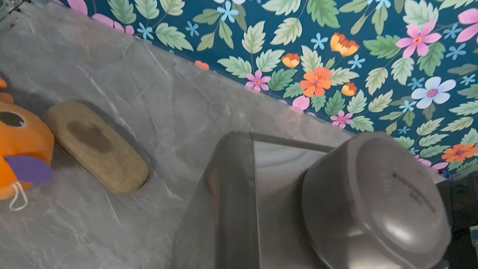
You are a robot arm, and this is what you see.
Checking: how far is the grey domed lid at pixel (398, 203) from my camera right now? 117 mm
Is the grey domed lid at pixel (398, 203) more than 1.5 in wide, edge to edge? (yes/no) yes
